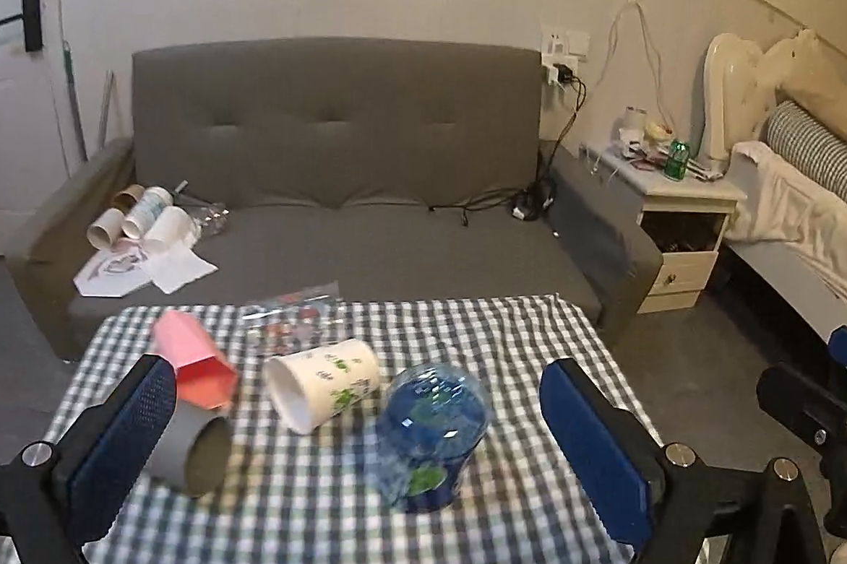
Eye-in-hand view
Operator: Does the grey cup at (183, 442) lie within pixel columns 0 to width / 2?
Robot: yes
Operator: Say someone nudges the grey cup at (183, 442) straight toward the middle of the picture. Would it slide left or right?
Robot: right
